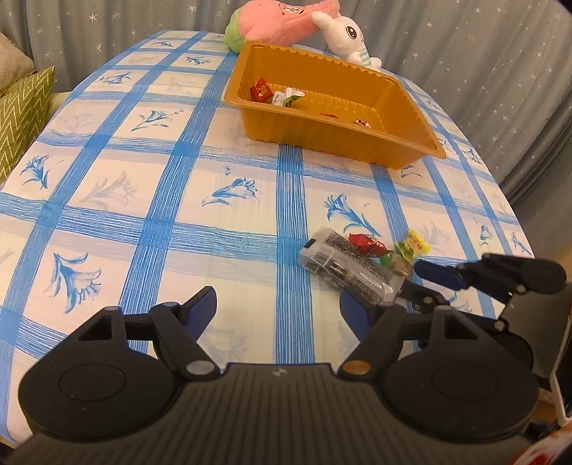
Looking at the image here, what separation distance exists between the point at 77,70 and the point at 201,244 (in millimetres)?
972

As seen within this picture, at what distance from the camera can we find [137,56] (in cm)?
39.9

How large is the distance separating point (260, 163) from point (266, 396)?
0.252 m

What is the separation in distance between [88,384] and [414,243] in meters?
0.272

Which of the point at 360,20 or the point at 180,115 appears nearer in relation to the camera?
the point at 180,115

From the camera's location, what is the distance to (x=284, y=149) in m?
0.302

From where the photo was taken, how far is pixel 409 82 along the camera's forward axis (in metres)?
0.652

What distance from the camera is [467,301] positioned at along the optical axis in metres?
0.229

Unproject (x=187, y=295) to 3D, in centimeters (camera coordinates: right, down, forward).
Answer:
(-6.6, 4.9, 18.0)

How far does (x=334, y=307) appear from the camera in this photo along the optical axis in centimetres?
20.0

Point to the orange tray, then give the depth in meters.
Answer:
[357, 142], 0.286 meters

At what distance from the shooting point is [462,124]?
2.905 ft

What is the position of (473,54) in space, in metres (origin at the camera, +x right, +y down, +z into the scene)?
(0.648, -0.574, 0.568)

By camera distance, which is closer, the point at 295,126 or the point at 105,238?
the point at 105,238

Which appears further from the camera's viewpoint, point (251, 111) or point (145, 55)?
point (145, 55)

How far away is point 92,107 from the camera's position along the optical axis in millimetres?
281

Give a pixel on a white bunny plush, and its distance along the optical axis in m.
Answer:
(345, 35), 0.402 m

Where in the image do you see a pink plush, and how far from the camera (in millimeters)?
[282, 19], 407 millimeters

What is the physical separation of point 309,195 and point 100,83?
386 millimetres

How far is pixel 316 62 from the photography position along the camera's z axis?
365 millimetres

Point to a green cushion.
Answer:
[21,114]

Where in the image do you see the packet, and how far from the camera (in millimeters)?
(348, 267), 199 millimeters
